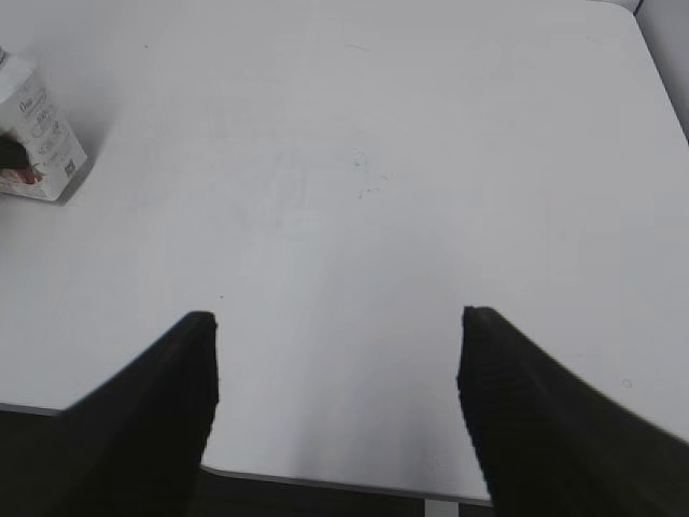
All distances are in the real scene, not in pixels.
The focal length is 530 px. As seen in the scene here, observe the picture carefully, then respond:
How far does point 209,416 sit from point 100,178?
15.59 inches

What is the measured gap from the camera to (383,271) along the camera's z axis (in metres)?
0.406

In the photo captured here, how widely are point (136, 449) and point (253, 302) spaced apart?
0.312m

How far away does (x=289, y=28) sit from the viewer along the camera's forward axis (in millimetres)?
602

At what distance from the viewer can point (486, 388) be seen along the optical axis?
104 millimetres

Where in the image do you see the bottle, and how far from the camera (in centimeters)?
(38, 135), 39.9 centimeters

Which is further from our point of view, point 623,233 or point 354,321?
point 623,233

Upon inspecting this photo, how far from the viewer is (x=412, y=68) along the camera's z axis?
1.854 feet

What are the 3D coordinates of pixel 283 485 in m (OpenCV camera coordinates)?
(-0.038, 0.149, 0.321)

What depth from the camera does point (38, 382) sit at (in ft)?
1.126

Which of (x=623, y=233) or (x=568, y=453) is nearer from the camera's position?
(x=568, y=453)

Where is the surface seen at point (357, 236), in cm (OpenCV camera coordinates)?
(0.9, -0.2, 42.6)

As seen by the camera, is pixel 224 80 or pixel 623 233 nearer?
pixel 623 233

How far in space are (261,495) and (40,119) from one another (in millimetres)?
312

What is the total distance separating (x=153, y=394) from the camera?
0.084 metres

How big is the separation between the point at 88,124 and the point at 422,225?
321mm

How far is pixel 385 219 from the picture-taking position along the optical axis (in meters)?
0.438

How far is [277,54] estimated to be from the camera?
571mm
